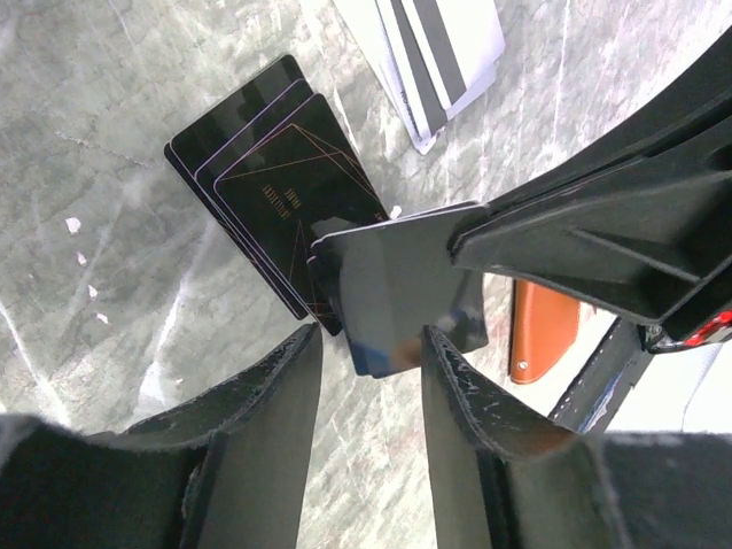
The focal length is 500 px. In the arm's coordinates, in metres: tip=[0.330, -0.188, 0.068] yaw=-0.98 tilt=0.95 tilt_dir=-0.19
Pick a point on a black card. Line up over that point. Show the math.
Black card: at (296, 192)
Going straight down, the gripper lands at: (271, 294)
Error right in the picture ≈ 0.011 m
Error up in the picture ≈ 0.038 m
Picture right, in the arm's axes = (cos(yaw), sin(yaw)) = (cos(-0.98), sin(-0.98)) = (0.557, -0.830)
Picture up, in the arm's axes = (-sin(yaw), cos(yaw)) = (0.830, 0.557)
Move = error right × picture right + error up × picture up = 0.011 × (0.557, -0.830) + 0.038 × (0.830, 0.557) = (0.038, 0.012) m
Target = tip + move = (0.330, -0.188) + (0.038, 0.012) = (0.368, -0.176) m
Length of the move = √(0.038² + 0.012²) = 0.040 m
Already lined up (within 0.02 m)? 0.040 ≥ 0.02, so no
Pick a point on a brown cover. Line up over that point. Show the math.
Brown cover: at (545, 321)
Going straight down, the gripper lands at: (271, 294)
Error right in the picture ≈ 0.200 m
Error up in the picture ≈ -0.059 m
Picture right, in the arm's axes = (cos(yaw), sin(yaw)) = (cos(-0.98), sin(-0.98)) = (0.557, -0.830)
Picture up, in the arm's axes = (-sin(yaw), cos(yaw)) = (0.830, 0.557)
Move = error right × picture right + error up × picture up = 0.200 × (0.557, -0.830) + (-0.059) × (0.830, 0.557) = (0.062, -0.199) m
Target = tip + move = (0.330, -0.188) + (0.062, -0.199) = (0.392, -0.387) m
Length of the move = √(0.062² + (-0.199)²) = 0.208 m
Already lined up (within 0.02 m)? 0.208 ≥ 0.02, so no
